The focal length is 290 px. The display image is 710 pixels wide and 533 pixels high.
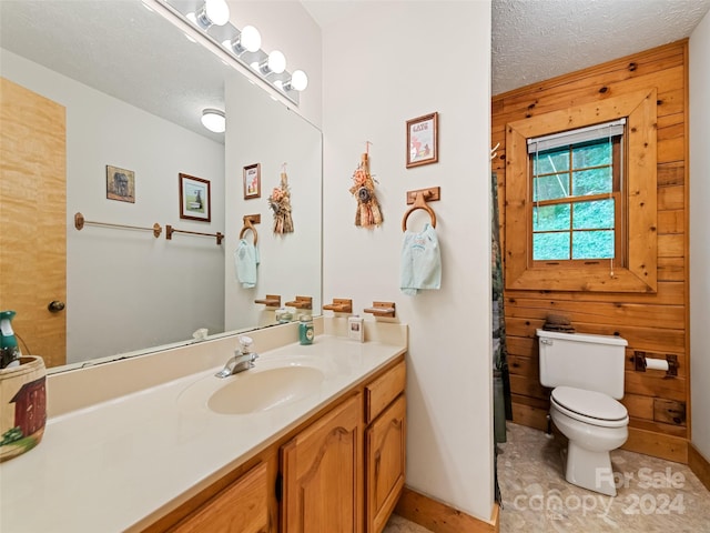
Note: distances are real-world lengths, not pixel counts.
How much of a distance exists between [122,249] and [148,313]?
220mm

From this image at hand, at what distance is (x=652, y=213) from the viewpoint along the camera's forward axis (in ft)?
5.86

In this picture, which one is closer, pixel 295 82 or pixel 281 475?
pixel 281 475

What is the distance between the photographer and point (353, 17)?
1.58 m

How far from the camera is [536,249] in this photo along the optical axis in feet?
7.02

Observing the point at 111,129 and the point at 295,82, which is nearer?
the point at 111,129

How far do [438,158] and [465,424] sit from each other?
3.90 ft

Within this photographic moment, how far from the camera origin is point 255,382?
3.51 feet

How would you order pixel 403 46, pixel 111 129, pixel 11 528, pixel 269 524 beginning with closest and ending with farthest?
pixel 11 528
pixel 269 524
pixel 111 129
pixel 403 46

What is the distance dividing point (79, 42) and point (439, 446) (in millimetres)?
1935

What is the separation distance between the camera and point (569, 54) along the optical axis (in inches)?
73.0

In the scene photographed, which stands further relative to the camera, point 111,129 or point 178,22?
point 178,22

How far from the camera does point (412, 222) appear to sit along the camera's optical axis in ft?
4.53

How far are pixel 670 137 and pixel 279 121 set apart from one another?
2.33 m

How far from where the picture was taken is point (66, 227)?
0.79 meters

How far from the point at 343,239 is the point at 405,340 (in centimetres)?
62

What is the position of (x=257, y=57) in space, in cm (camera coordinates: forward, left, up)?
(130, 44, 94)

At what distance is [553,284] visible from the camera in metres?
2.05

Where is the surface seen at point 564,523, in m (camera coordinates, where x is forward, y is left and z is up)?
(1.34, -0.97, -1.19)

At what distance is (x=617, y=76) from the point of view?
1.89 m

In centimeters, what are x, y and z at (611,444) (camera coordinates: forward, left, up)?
(147, -130, -90)

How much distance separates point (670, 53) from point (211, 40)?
2597 millimetres

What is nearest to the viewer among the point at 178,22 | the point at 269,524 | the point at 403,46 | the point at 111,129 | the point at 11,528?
the point at 11,528
